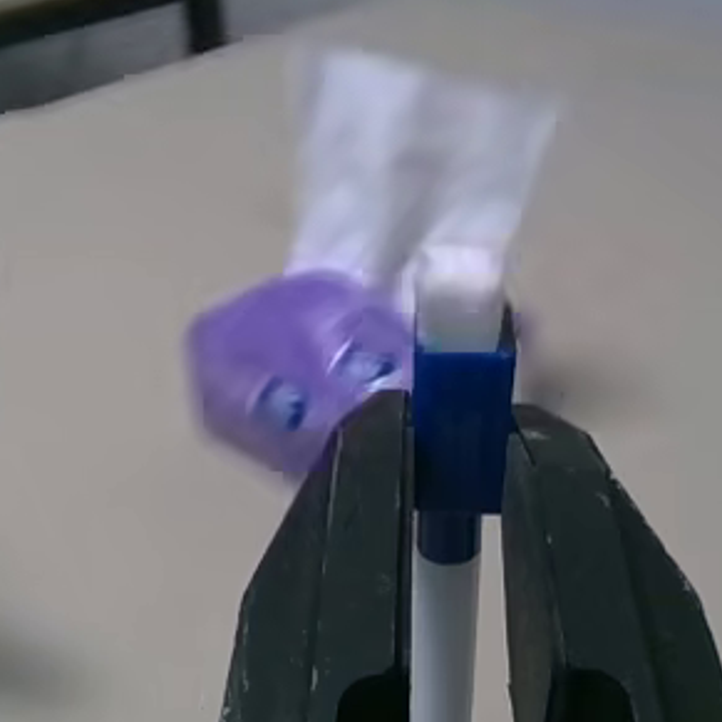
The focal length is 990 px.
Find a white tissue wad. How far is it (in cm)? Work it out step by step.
Position in the image: (420, 160)
Edges: (300, 160), (519, 216)
Size in the image = √((519 - 300)² + (216 - 160)²) = 226 px
True size ≈ 9.8 cm
Depth = focal length · true size / size in the image = 990 · 9.8 / 226 = 42.9 cm
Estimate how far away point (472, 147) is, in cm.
39.4
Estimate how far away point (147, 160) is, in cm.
77.6
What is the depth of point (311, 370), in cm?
40.3
